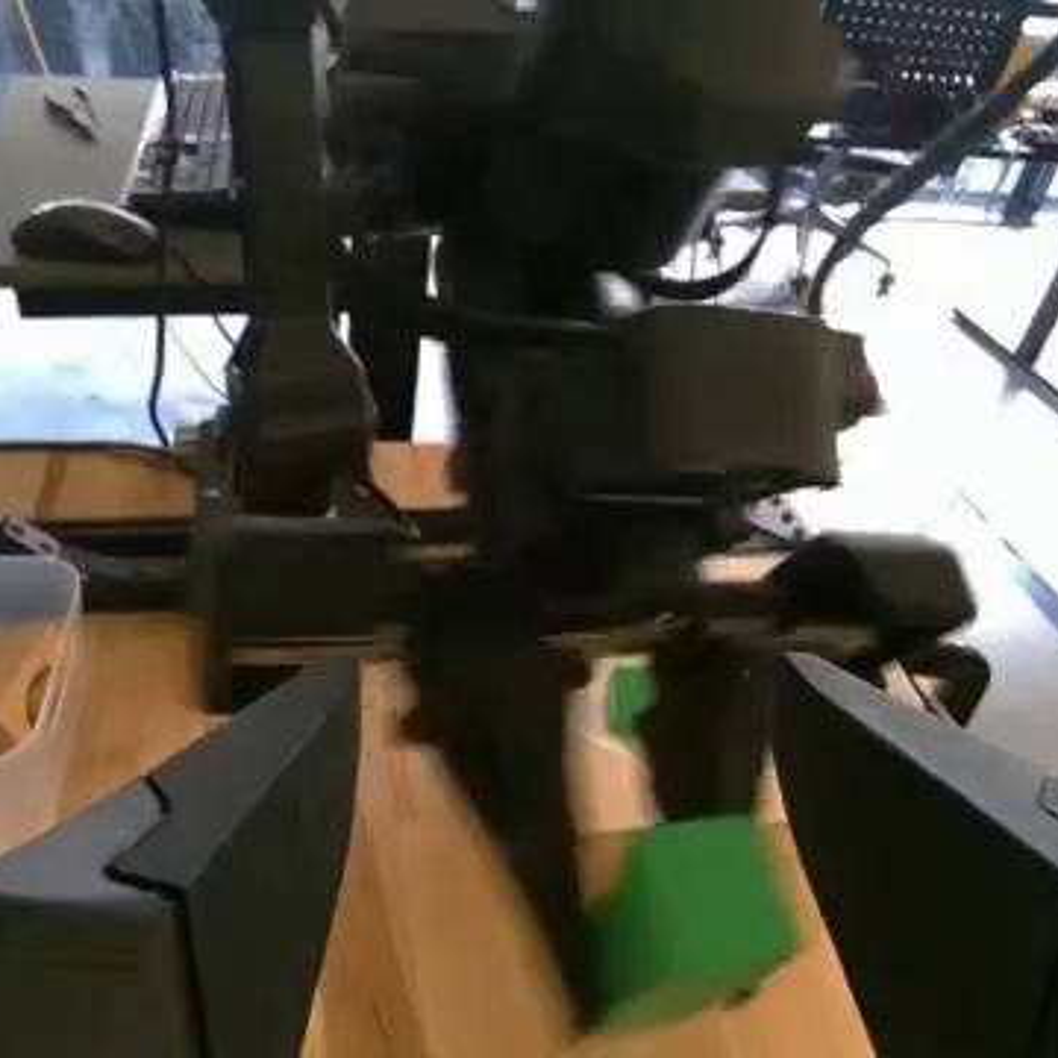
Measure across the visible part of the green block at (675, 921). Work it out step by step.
Real size ≈ 3.7 cm
Endpoints: (594, 933), (786, 907)
Apparent size = √((786 - 594)² + (933 - 907)²) = 194 px
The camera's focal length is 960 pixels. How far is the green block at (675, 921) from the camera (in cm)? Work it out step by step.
Distance from the camera = focal length · real size / apparent size = 960 · 3.7 / 194 = 18.3 cm
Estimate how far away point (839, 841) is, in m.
0.089
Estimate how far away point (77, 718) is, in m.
0.531
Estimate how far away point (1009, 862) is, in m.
0.065
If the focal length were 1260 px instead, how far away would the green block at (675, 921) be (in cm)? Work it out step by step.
Distance from the camera = focal length · real size / apparent size = 1260 · 3.7 / 194 = 24.0 cm
